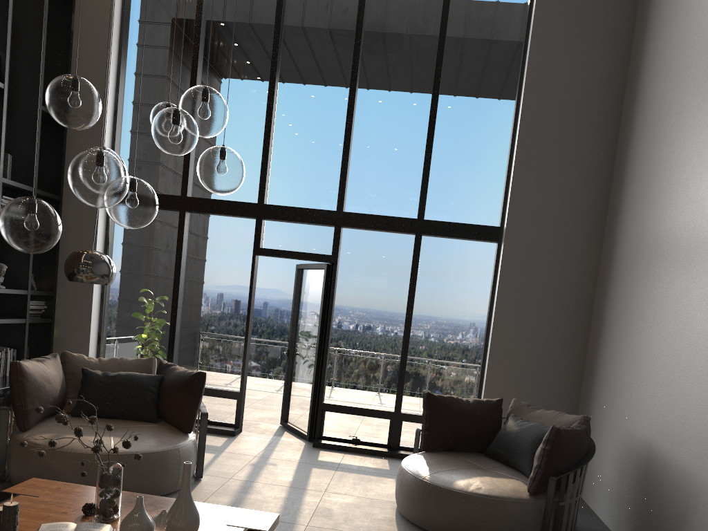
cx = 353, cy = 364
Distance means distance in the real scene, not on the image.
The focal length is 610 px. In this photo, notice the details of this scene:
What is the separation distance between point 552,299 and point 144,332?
4.43 m

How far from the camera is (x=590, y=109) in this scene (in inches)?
232

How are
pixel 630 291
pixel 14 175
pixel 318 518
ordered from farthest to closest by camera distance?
pixel 14 175, pixel 630 291, pixel 318 518

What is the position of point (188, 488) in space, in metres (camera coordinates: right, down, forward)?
(-0.75, 0.56, 2.74)

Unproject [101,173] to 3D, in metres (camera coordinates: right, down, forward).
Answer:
(-1.01, -0.76, 2.43)

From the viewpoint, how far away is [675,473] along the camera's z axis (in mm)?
3804

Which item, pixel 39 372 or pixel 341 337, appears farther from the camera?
pixel 341 337

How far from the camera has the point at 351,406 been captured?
21.5 ft

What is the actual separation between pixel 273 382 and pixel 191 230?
4.86m

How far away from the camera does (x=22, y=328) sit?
618 cm

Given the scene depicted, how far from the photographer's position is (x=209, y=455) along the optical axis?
18.7ft

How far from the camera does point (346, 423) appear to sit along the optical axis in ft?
21.8

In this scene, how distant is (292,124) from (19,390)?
154 inches

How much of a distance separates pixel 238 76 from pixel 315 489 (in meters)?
4.48

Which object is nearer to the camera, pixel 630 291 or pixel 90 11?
pixel 630 291

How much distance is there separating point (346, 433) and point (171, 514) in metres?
4.02

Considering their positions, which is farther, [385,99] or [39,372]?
[385,99]

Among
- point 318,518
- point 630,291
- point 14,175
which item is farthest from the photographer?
point 14,175

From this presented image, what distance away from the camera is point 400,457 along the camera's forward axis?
6390 millimetres

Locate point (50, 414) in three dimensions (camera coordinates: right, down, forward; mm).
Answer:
(-2389, 398, 4768)

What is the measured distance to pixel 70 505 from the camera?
313cm

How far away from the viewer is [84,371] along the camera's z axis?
4.98 metres

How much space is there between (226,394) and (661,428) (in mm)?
4342
